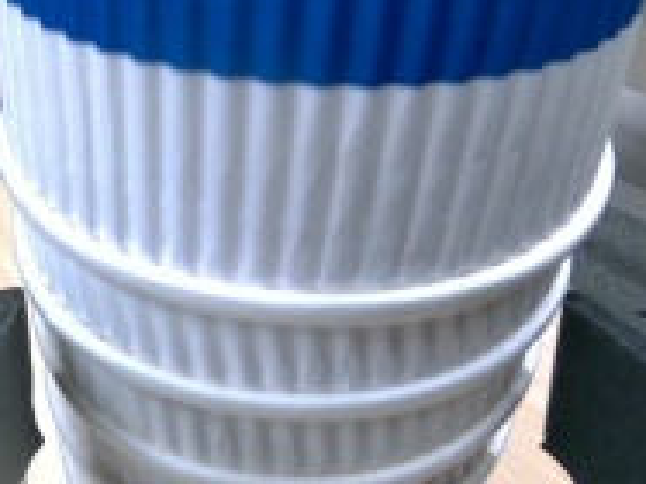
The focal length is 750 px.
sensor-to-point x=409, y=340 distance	65 mm.
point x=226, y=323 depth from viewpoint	61 mm.
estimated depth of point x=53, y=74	56 mm.
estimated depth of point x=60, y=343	72 mm.
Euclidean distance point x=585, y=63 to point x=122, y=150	35 mm.
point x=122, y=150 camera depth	56 mm.
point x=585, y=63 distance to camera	58 mm.
